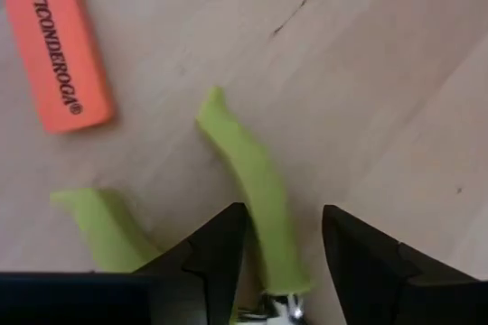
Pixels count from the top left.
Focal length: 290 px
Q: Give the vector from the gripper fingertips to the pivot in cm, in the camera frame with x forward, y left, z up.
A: (-0.7, 0.0, -3.2)
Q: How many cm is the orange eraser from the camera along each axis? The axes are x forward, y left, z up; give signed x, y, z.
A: (9.6, 6.5, 3.6)
